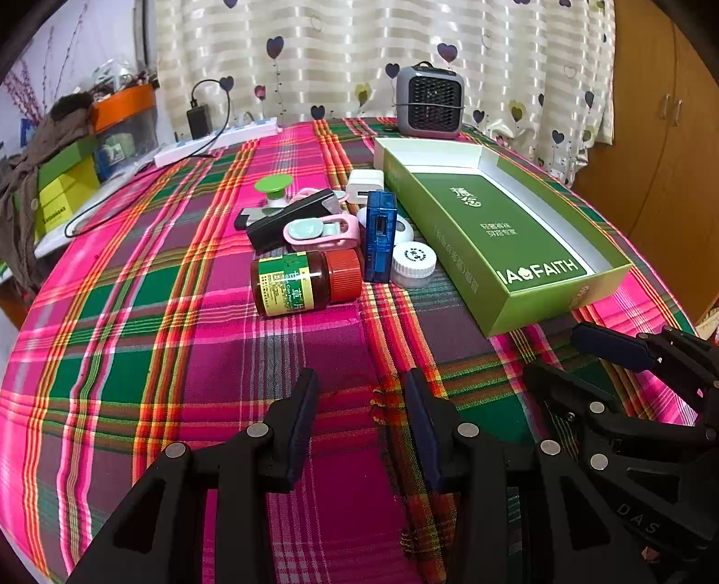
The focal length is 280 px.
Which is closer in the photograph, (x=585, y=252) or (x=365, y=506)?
(x=365, y=506)

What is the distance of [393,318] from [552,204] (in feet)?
0.681

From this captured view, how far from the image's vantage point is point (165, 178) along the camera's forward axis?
0.340 metres

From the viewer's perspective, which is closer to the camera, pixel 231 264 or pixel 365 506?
pixel 365 506

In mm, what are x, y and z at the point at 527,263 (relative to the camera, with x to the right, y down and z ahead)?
(127, -23, 185)

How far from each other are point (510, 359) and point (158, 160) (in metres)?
0.613

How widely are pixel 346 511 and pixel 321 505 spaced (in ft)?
0.034

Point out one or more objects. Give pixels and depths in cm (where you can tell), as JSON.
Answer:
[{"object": "white charger", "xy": [364, 186]}, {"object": "green-topped knob", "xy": [273, 186], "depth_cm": 20.9}, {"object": "blue plastic case", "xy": [380, 234], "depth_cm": 14.7}, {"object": "black clip", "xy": [287, 216], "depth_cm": 17.7}, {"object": "plaid worktop", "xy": [177, 359], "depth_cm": 13.0}, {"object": "pink clip", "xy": [322, 232], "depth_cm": 17.6}]

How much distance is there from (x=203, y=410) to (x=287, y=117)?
0.722 m

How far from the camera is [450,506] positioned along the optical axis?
84 mm

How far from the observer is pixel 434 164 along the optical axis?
1.019 feet

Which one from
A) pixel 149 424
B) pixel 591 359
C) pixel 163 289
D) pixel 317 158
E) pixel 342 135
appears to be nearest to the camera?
pixel 149 424

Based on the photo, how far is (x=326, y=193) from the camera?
184 millimetres

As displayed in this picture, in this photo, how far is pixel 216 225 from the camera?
225mm

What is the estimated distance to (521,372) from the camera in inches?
4.97

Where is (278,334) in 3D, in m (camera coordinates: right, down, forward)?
(-0.043, 0.023, 0.144)

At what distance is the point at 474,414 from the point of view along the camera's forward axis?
112mm

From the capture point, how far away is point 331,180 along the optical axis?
0.281 m
